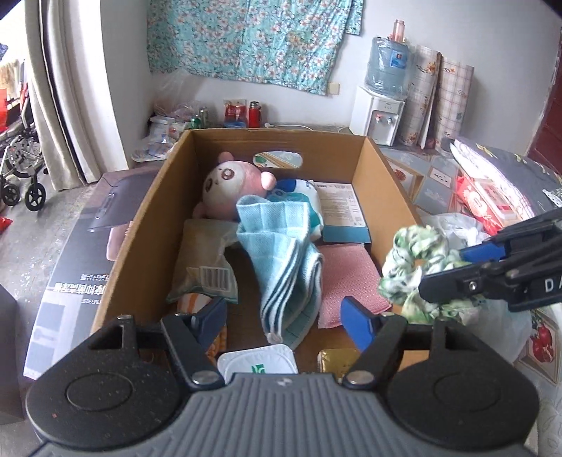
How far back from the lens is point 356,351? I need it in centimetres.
23.9
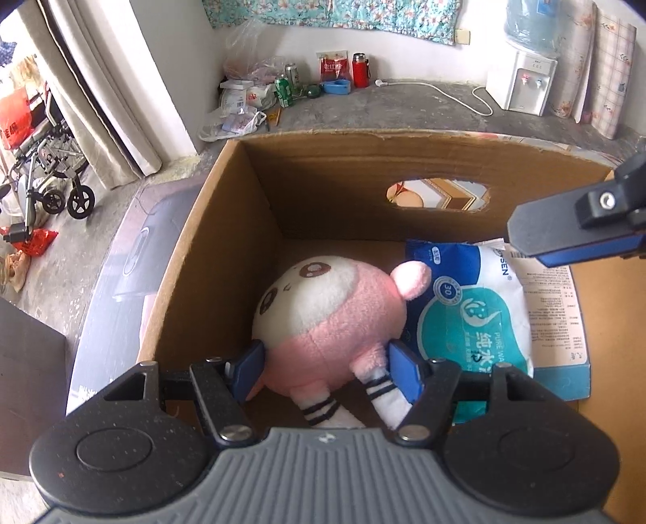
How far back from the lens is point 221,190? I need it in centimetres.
16.2
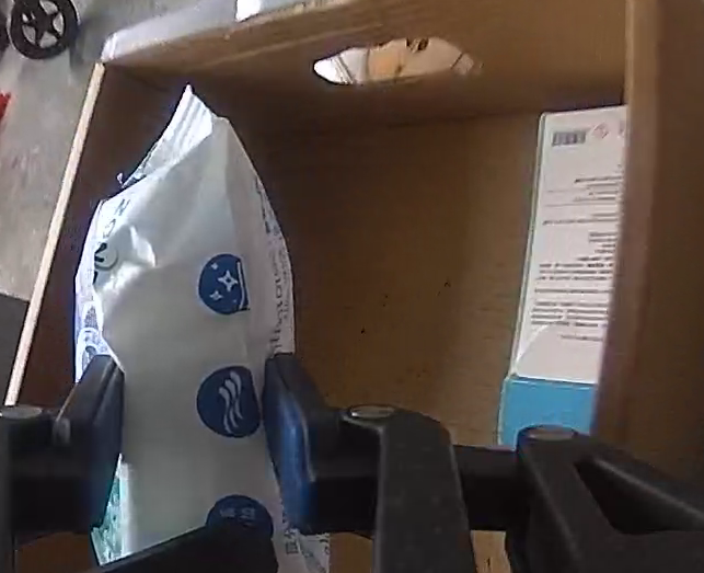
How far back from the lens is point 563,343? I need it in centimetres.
30.4
